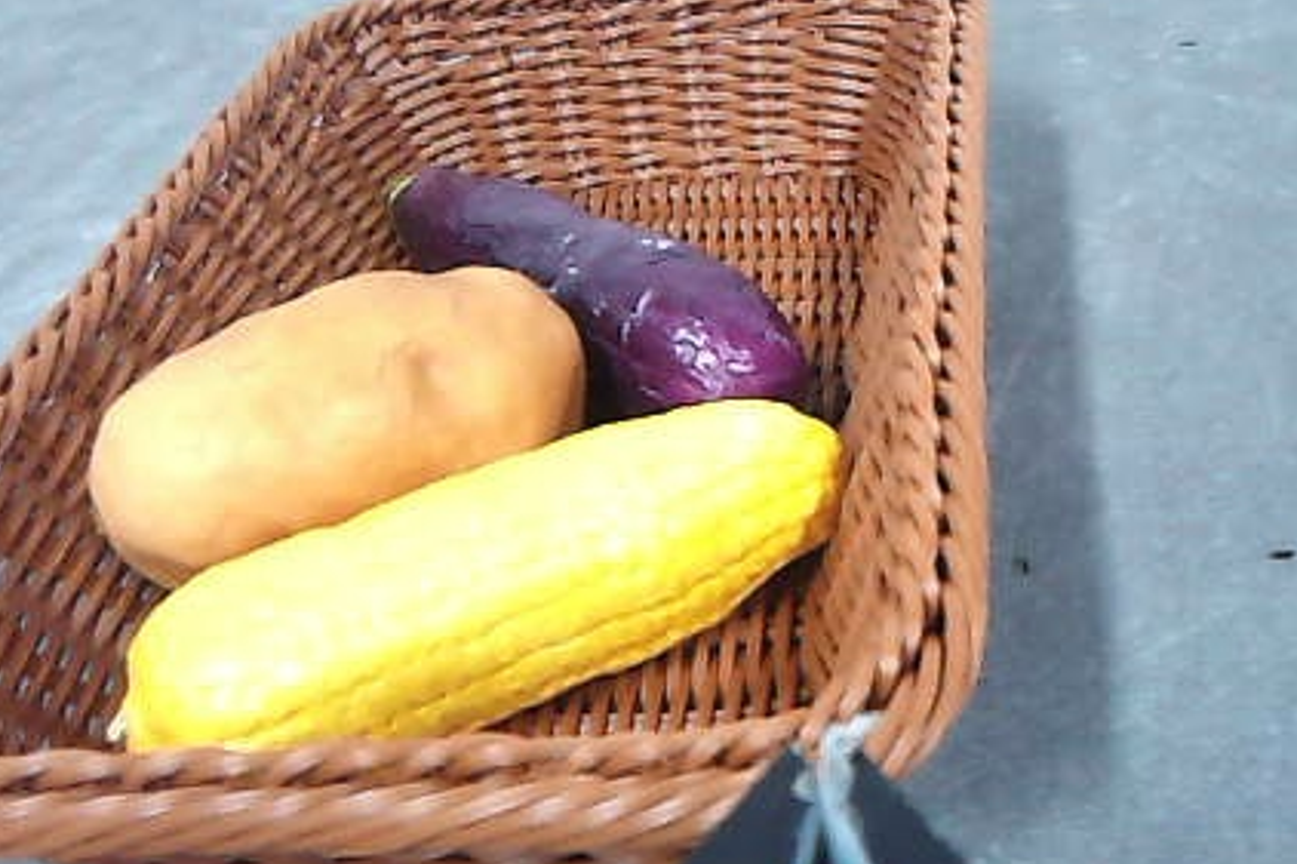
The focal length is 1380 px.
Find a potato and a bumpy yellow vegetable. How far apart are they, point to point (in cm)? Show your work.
Potato: pixel (367, 388), depth ≈ 24.6 cm
Bumpy yellow vegetable: pixel (551, 567), depth ≈ 23.5 cm
Gap across the image ≈ 4.7 cm
Depth gap = 24.6 − 23.5 = 1.1 cm
Straight-line distance = √(gap across the image² + depth gap²) = √(4.7² + 1.1²) = 4.8 cm
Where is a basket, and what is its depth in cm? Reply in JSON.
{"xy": [776, 106], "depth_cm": 39.6}
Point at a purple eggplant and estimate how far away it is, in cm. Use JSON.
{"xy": [680, 330], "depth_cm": 28.0}
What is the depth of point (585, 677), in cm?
25.0
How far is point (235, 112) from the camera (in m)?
0.356
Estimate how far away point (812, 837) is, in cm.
10.7
